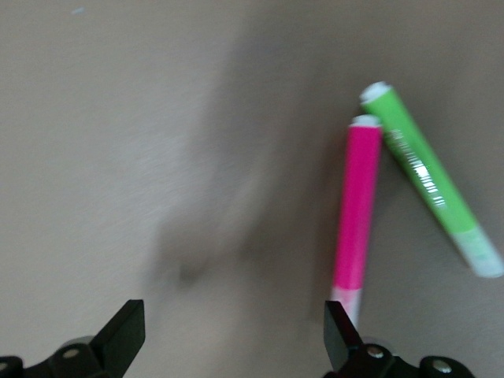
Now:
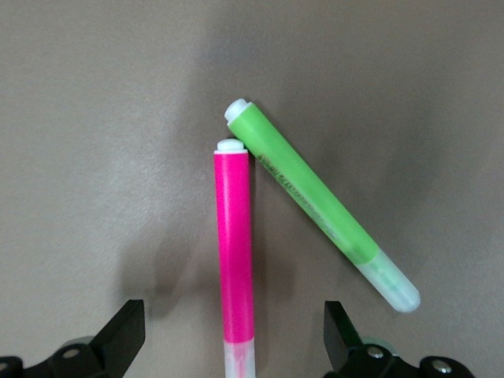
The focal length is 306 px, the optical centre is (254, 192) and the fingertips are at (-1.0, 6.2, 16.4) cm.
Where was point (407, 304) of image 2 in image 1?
[493, 271]
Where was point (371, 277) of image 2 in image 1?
[462, 245]
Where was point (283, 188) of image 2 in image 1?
[399, 163]
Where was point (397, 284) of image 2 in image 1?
[487, 254]
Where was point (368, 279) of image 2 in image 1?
[458, 246]
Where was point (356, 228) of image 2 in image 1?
[458, 202]
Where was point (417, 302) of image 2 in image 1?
[501, 272]
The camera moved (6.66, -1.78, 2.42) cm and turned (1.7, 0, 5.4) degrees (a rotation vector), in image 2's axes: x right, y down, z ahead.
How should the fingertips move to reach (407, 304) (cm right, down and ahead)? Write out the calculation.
In image 1: (493, 271)
Lens distortion: small
Without the rotation = (493, 271) rotated by (-1.7, 0, -5.4) degrees = (502, 258)
Parallax in x = 502 - 407 = 95 px
Pixels from centre = 502 - 254 = 248 px
Depth = (focal length · move right - pixels from centre · move ahead) / parallax = (306 · 6.66 - 248 · 2.42) / 95 = (2037.96 - 600.16) / 95 = 1437.8 / 95 = 15.1 cm
Right of the camera = (x - centre x) · depth / focal length = (407 - 254) · 15.1 / 306 = 7.5 cm
Down from the camera = (y - centre y) · depth / focal length = (304 - 192) · 15.1 / 306 = 5.5 cm
Offset = (right, down, depth) - fingertips = (7.5, 5.5, 15.1) - (-1.0, 6.2, 16.4) = (8.5, -0.7, -1.3) cm
Would the fingertips close on that exact spot? no
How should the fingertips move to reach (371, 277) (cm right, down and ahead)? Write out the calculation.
In image 1: (462, 245)
Lens distortion: small
Without the rotation = (462, 245) rotated by (-1.7, 0, -5.4) degrees = (467, 234)
Parallax in x = 467 - 371 = 96 px
Pixels from centre = 467 - 254 = 213 px
Depth = (focal length · move right - pixels from centre · move ahead) / parallax = (306 · 6.66 - 213 · 2.42) / 96 = (2037.96 - 515.46) / 96 = 1522.5 / 96 = 15.9 cm
Right of the camera = (x - centre x) · depth / focal length = (371 - 254) · 15.9 / 306 = 6.1 cm
Down from the camera = (y - centre y) · depth / focal length = (277 - 192) · 15.9 / 306 = 4.4 cm
Offset = (right, down, depth) - fingertips = (6.1, 4.4, 15.9) - (-1.0, 6.2, 16.4) = (7.1, -1.8, -0.5) cm
Would the fingertips close on that exact spot? no
